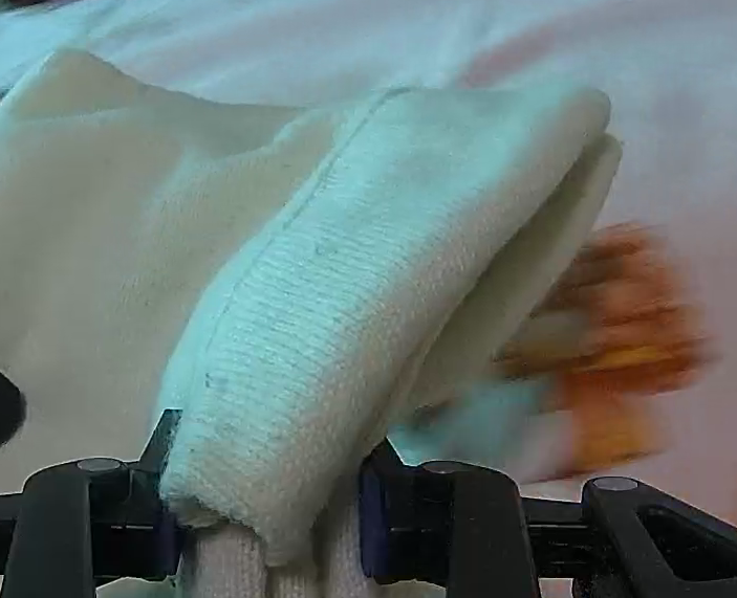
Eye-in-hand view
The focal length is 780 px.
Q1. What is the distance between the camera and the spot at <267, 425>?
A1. Maybe 0.104 metres.

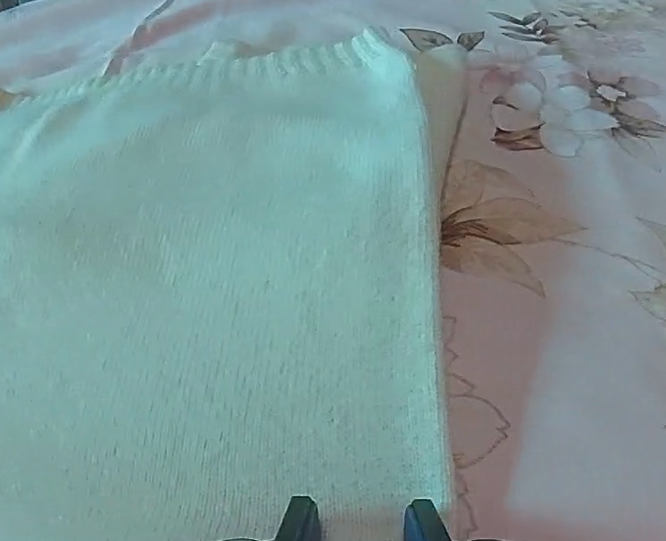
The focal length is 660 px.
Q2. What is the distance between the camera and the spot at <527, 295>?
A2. Maybe 0.207 metres.

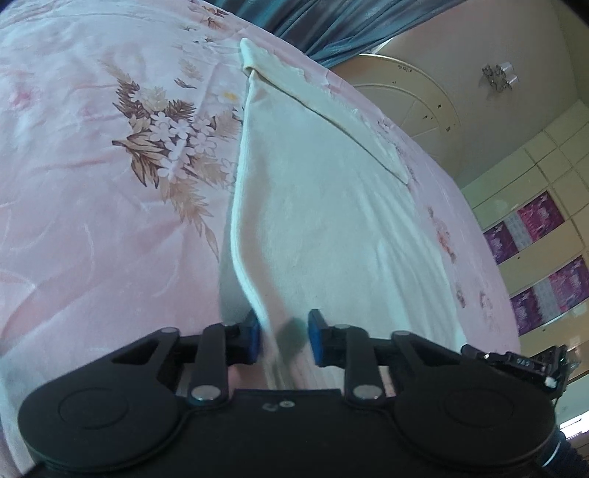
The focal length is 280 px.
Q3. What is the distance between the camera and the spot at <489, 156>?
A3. Maybe 2.120 metres.

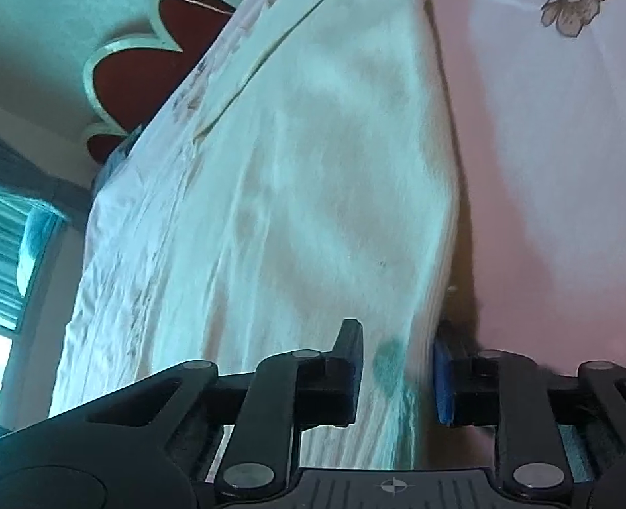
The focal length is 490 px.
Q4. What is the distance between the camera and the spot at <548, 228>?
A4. Maybe 0.141 metres.

